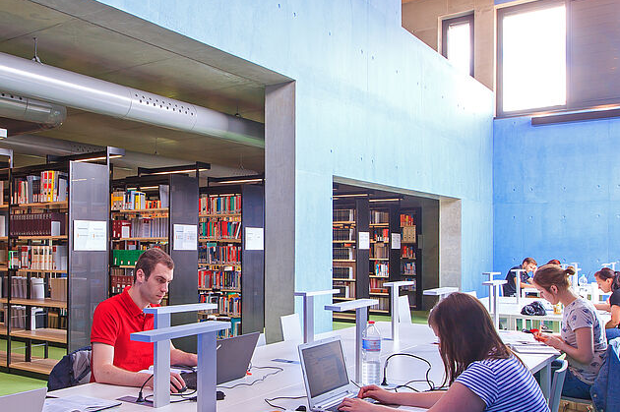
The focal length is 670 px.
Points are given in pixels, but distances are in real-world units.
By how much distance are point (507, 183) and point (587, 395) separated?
9486 mm

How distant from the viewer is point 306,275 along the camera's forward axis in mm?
6795

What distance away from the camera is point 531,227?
13.1 meters

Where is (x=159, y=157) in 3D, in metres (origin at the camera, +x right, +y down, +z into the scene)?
(-2.87, -0.90, 12.47)

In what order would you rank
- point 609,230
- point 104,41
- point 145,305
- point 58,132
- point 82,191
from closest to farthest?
point 145,305, point 104,41, point 82,191, point 58,132, point 609,230

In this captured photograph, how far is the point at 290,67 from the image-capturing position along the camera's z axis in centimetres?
661

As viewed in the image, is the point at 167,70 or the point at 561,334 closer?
the point at 561,334

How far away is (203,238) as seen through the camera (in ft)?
30.4

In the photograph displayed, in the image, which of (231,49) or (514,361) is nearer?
(514,361)

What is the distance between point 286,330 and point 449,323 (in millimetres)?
1749

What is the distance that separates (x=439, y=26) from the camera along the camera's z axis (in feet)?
44.8

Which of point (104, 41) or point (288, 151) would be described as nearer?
point (104, 41)

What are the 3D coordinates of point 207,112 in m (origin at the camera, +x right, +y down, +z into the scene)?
(-1.18, -1.04, 7.49)

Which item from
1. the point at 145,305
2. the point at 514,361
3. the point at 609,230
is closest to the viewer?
the point at 514,361

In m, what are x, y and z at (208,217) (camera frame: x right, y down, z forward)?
(-1.45, 0.18, 9.27)

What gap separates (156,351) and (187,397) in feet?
1.29

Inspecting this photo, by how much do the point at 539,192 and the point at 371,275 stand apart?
139 inches

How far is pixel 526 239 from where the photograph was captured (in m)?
13.1

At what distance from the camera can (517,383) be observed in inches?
90.8

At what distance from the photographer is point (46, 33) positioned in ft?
17.9

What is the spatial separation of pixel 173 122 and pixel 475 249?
7186 mm

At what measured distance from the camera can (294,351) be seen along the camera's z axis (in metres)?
4.29

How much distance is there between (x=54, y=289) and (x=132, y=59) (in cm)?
276
